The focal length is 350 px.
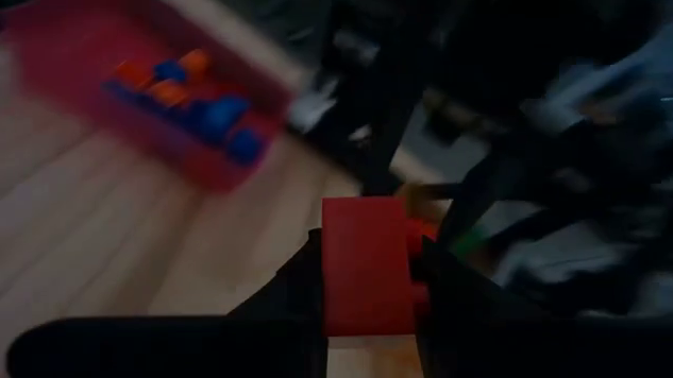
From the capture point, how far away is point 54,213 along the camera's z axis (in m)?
0.294

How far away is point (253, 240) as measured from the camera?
15.56 inches

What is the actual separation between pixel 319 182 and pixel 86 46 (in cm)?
33.2

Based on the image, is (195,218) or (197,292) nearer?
(197,292)

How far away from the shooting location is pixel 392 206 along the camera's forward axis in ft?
0.276

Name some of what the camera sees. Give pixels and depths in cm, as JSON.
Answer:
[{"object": "red block", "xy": [364, 265], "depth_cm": 7.6}]

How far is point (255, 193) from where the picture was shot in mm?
434

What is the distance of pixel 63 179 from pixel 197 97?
19.3 centimetres

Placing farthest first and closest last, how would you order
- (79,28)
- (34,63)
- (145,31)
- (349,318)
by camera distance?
(145,31) > (79,28) > (34,63) > (349,318)

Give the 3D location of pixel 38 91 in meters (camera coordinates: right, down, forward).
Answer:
(-0.296, -0.097, 0.342)

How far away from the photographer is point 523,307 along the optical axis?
6.2cm

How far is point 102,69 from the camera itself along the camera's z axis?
40.1 cm

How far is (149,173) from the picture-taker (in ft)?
1.200

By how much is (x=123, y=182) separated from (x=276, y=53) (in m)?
0.397

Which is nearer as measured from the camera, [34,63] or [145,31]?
[34,63]

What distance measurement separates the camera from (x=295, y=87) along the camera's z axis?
0.614 metres

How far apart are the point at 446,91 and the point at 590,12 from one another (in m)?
0.069

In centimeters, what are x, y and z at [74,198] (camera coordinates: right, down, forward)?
(-23.6, 0.8, 31.0)
